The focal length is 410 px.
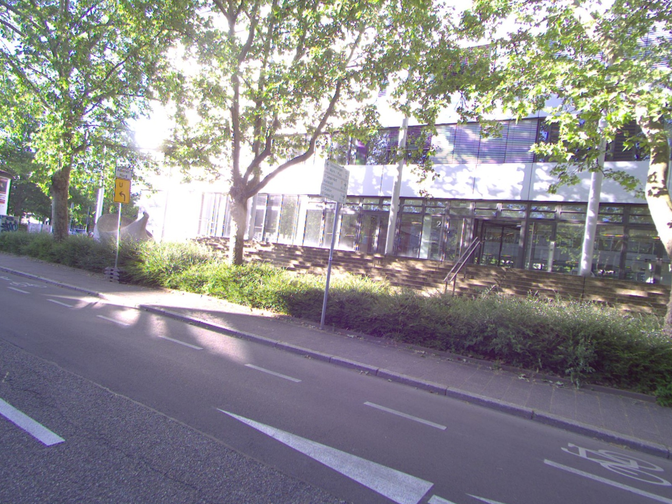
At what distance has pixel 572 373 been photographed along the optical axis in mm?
6961

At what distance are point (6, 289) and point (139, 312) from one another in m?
3.56

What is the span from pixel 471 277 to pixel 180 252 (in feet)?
33.9

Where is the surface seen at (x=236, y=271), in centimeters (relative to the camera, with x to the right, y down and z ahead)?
(-279, 52, 1147)

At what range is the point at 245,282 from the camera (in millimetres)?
11052

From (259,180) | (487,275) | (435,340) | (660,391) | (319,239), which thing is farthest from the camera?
(319,239)

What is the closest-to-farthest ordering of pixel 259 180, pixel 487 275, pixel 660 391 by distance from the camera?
1. pixel 660 391
2. pixel 259 180
3. pixel 487 275

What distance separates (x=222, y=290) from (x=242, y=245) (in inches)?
57.8

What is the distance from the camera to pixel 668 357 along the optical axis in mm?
6439

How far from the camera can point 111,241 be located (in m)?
14.3

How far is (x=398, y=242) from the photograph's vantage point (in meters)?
22.7

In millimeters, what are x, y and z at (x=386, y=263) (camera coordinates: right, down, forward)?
(2122, 485, 17563)

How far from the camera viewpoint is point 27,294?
9.37 meters

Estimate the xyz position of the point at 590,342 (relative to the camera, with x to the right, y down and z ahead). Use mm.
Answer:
(4016, 1383, 6640)

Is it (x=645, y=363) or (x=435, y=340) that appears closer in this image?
(x=645, y=363)

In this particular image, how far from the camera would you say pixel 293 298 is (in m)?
10.2

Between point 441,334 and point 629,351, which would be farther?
point 441,334

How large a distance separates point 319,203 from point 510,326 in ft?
65.1

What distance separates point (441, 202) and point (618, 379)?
1554 centimetres

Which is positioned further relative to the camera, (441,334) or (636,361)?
(441,334)

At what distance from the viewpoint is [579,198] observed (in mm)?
18454

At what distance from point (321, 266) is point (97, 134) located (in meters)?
13.0

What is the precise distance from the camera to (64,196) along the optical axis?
1683 centimetres
